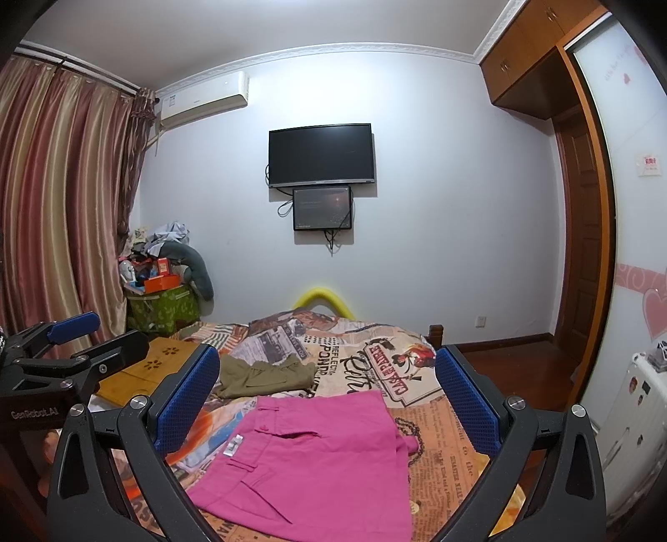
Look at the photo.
Determine the distance from the spot at (324, 267) to the spot at (522, 231). (Unit: cm) Roughly is fine. Write numbers in words.
=> one hundred sixty-two centimetres
Find the depth of the spot at (175, 244). (Unit: cm) Roughly is fine. Write numbers in words.
=> one hundred seventy-two centimetres
Between the spot at (174, 353) and the spot at (522, 231), what's closest to the camera?
=> the spot at (174, 353)
In this picture, how far from the camera is the spot at (297, 227) in cm? Roughly is fine. Write numbers in words.
=> one hundred seventy-three centimetres
Using depth, how far is the spot at (297, 227) from the spot at (522, 315) in cm? Roughly is fine. Write numbers in words.
=> one hundred ninety-eight centimetres
Quick one: depth of the spot at (522, 315) in cm? Roughly is fine. Write numbers in words.
=> one hundred seventy-two centimetres
Estimate the distance between the camera and the spot at (141, 124). (Unit: cm) Roughly is fine. Write numbers in words.
=> one hundred sixty-two centimetres
